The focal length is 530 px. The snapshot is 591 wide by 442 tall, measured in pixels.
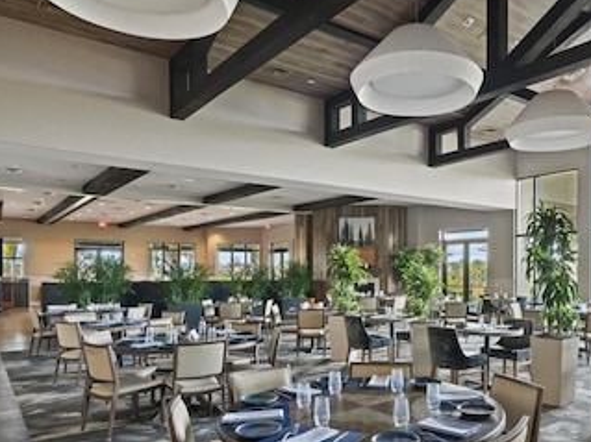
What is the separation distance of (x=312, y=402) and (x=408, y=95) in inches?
123

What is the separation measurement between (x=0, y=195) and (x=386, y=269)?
10310 mm

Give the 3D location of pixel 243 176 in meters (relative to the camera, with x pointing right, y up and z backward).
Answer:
(-0.74, 0.67, -8.93)

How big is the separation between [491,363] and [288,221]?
583 inches

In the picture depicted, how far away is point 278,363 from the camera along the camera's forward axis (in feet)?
27.0

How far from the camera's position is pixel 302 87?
929 centimetres

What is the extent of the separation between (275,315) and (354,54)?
4.29 m

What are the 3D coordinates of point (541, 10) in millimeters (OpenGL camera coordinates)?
(3453, 2951, -7207)

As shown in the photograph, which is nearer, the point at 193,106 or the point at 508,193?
the point at 193,106

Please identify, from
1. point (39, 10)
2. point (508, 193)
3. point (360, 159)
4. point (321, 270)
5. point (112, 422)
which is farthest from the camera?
point (321, 270)

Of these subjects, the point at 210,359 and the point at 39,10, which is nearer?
the point at 210,359

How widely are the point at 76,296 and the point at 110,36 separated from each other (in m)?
6.02

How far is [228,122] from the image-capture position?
8.80 metres

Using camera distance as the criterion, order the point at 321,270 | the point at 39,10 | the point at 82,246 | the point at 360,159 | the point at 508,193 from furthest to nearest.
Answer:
the point at 82,246 > the point at 321,270 > the point at 508,193 > the point at 360,159 > the point at 39,10

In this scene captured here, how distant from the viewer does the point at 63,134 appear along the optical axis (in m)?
7.53

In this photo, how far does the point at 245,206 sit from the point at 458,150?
721 cm

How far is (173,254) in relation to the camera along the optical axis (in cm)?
2516

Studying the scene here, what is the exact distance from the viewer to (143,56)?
26.7 ft

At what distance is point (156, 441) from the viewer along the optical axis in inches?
186

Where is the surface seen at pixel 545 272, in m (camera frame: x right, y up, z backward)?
(2.80, -0.57, -5.51)

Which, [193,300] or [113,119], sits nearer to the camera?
[113,119]

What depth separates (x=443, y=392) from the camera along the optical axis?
2.87 metres

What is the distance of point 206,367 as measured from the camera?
5.03 m
